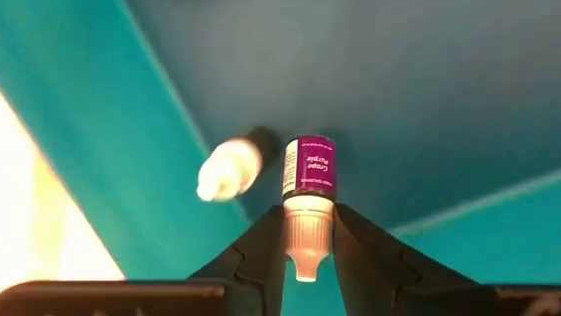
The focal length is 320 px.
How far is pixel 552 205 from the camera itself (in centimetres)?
10.7

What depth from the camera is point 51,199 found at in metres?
0.184

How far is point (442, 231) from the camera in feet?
0.414

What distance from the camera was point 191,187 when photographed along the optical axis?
13.1cm

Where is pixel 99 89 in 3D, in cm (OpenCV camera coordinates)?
(-6.3, -2.4, 11.2)

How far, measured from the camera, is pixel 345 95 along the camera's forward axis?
0.421 ft

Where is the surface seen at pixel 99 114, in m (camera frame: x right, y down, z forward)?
(-0.061, -0.015, 0.108)

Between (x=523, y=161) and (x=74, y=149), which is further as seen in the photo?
(x=523, y=161)

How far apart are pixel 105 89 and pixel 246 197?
0.072 meters

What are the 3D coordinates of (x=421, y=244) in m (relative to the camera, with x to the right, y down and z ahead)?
(0.056, 0.035, 0.127)

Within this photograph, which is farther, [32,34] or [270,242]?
[32,34]

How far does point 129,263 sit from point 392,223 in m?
0.102

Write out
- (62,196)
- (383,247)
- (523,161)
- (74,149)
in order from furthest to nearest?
(62,196)
(523,161)
(74,149)
(383,247)

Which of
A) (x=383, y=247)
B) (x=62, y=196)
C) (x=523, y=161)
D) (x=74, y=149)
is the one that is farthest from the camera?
(x=62, y=196)

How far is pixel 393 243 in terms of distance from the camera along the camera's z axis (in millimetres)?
74

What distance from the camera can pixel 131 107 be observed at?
0.122 m

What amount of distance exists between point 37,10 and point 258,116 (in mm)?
83

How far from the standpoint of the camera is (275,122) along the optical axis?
0.452 ft

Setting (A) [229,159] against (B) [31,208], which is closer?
(A) [229,159]

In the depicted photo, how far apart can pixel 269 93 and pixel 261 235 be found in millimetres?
72

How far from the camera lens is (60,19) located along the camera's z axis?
10.9 cm

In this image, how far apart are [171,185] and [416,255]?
90 mm

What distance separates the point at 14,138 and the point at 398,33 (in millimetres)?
204
